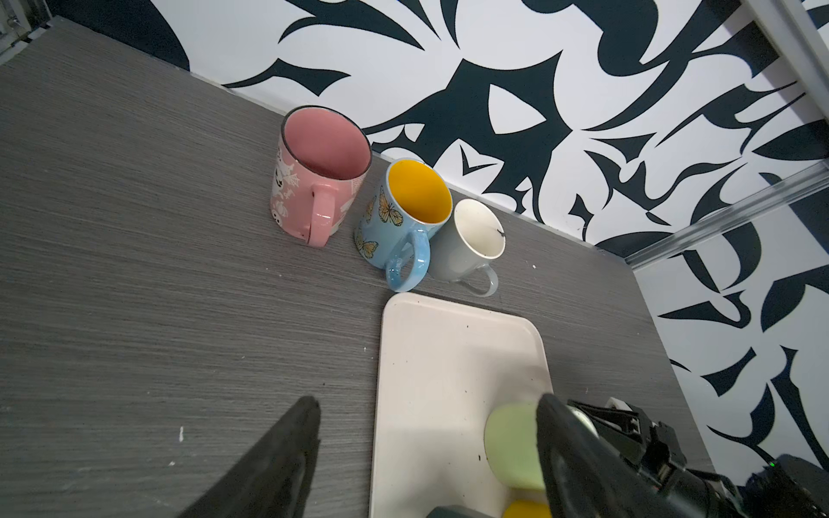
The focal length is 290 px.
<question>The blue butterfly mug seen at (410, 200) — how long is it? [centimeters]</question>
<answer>12.8cm</answer>
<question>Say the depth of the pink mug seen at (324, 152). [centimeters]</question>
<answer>32.7cm</answer>
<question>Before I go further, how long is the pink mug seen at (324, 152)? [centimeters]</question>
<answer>13.4cm</answer>
